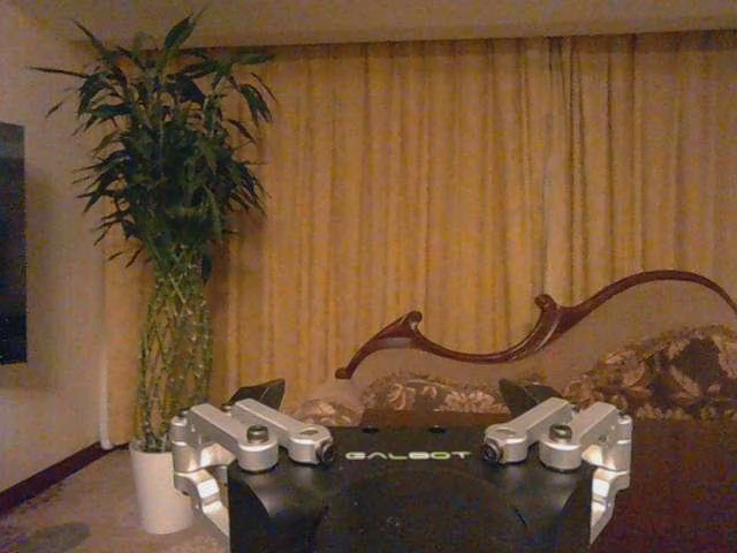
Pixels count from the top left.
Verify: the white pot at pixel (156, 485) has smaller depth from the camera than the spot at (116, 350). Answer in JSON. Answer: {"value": true}
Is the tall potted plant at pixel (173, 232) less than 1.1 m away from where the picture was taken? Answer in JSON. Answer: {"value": false}
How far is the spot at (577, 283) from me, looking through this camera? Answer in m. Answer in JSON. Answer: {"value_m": 2.43}
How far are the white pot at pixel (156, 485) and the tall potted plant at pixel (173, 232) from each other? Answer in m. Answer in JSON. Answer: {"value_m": 1.04}
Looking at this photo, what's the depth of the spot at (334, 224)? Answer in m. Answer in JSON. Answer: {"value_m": 2.55}
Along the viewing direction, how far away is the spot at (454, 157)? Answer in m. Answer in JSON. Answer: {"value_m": 2.49}
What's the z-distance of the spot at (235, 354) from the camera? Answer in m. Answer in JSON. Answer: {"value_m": 2.59}
